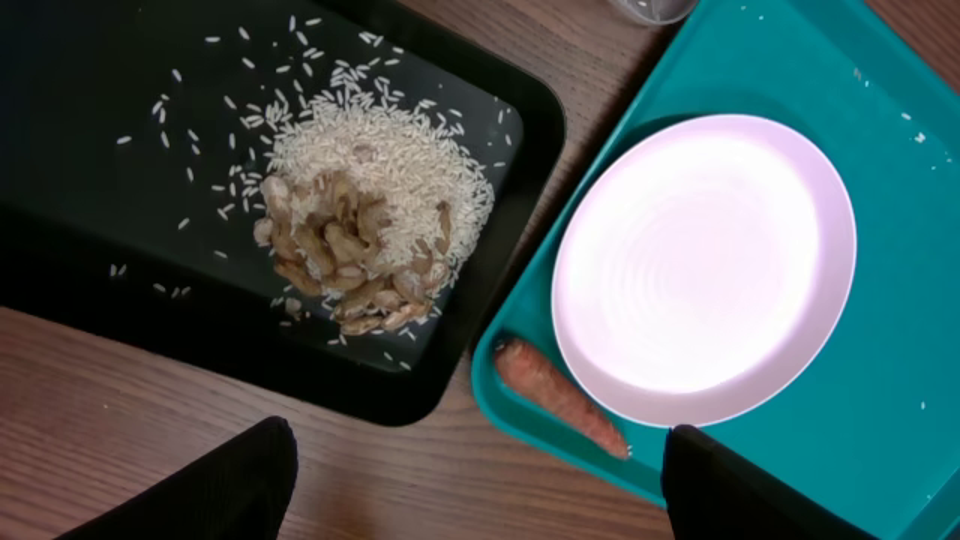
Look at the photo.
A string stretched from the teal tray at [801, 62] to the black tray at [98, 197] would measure 38 centimeters.
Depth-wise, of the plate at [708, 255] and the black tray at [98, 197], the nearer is the black tray.
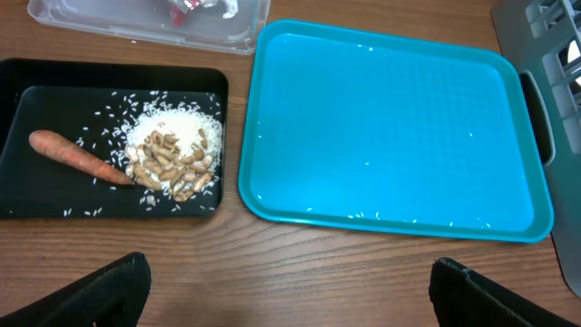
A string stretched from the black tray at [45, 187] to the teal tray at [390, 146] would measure 42 centimeters.
